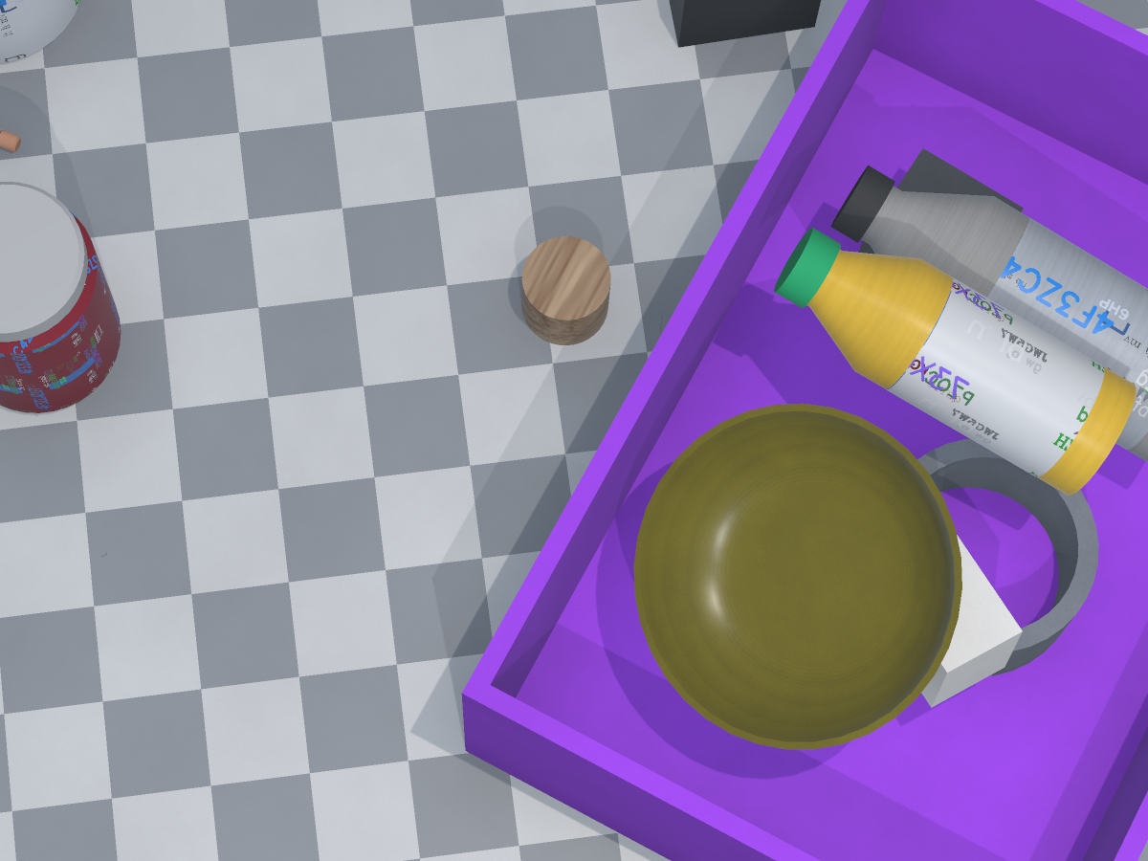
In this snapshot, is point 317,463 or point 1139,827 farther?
point 317,463

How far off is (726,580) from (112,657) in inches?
10.62

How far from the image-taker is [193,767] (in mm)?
1317

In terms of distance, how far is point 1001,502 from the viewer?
1.355 m

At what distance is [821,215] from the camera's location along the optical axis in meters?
1.392

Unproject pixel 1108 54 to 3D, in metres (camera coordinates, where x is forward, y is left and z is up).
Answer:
(1.306, -0.225, 0.158)

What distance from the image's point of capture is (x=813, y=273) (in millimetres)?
1229

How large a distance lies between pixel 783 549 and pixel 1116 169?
0.886ft

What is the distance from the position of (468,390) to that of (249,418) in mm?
97

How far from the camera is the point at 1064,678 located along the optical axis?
4.375 feet

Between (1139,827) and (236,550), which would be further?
(236,550)

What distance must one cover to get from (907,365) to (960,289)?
38 mm

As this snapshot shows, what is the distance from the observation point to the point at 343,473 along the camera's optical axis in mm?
1356

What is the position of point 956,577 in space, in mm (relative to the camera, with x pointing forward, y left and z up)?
(1204, -148, -57)

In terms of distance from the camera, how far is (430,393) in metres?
1.367

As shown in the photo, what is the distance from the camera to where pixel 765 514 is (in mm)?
1263
